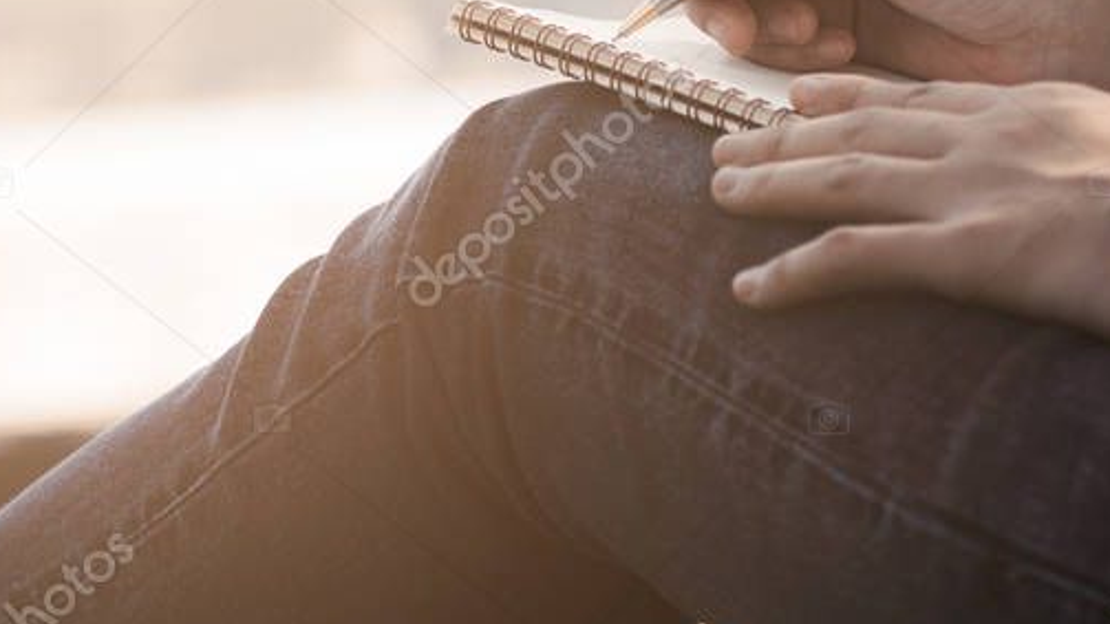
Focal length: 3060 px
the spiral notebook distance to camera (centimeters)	76
